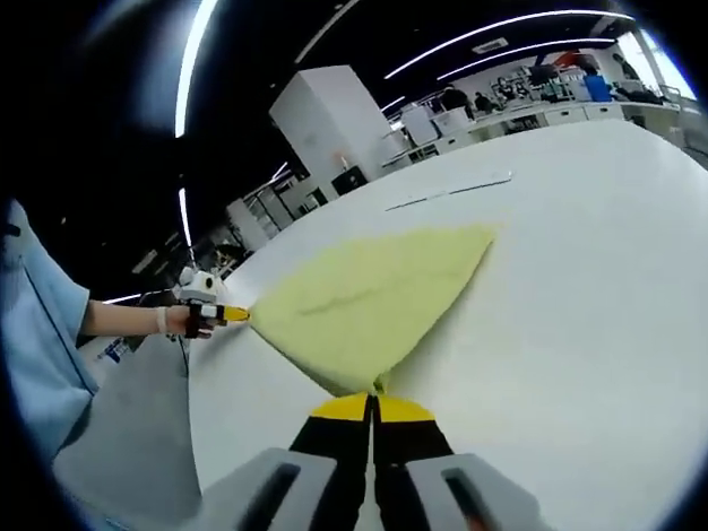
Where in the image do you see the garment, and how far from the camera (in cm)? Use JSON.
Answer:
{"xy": [361, 298], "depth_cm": 23.4}

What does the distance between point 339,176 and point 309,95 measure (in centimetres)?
121.3

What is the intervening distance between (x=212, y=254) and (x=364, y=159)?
4.83 m

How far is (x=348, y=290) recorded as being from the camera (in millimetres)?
266

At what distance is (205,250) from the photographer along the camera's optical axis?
537.6 cm

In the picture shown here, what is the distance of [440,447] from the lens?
56 mm

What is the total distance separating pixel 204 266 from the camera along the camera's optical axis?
210.90 inches

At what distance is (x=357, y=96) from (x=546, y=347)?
3583 mm

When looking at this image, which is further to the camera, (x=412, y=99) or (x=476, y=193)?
(x=412, y=99)

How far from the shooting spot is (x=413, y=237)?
0.30 metres

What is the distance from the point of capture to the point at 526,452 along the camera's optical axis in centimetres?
5.8

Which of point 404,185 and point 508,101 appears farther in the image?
point 508,101

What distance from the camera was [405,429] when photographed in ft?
0.23

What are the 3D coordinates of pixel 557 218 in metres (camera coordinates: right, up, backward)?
(0.203, 0.053, -0.173)

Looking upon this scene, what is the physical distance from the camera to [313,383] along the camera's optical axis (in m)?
0.18

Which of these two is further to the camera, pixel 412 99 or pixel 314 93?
pixel 412 99

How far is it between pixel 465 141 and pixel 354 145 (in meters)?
1.33

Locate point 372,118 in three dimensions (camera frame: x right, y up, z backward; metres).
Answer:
(0.228, 2.060, -2.849)
